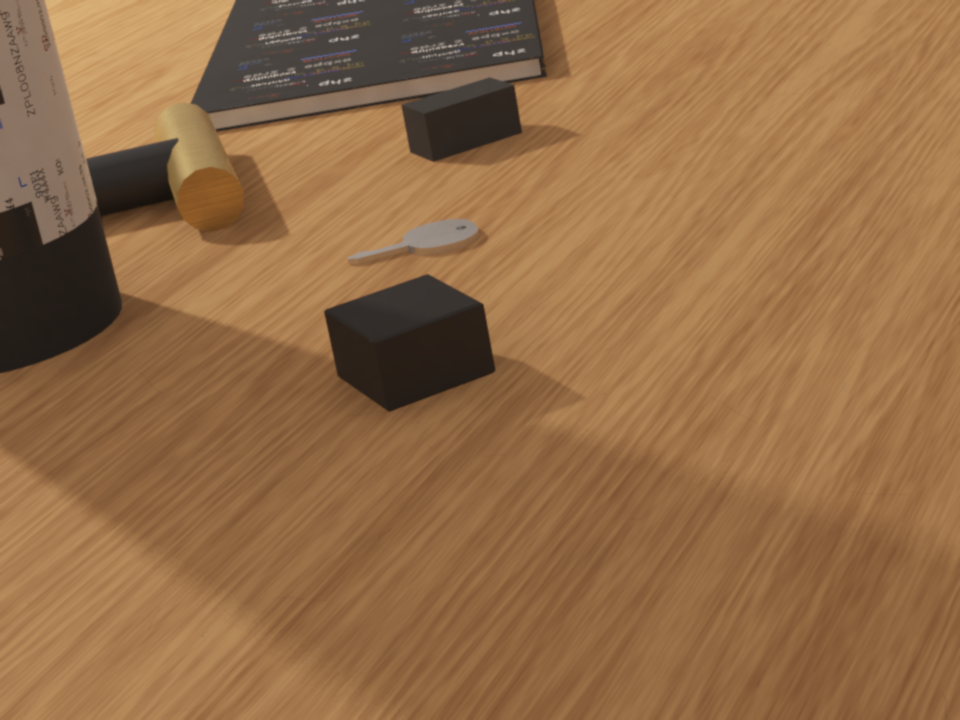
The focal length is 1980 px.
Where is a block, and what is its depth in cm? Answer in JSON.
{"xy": [461, 119], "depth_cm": 83.2}
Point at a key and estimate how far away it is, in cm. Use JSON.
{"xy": [427, 240], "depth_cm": 73.3}
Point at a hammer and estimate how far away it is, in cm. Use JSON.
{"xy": [172, 172], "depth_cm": 81.0}
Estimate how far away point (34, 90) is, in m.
0.674
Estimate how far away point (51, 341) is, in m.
0.694
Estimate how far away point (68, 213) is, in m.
0.692
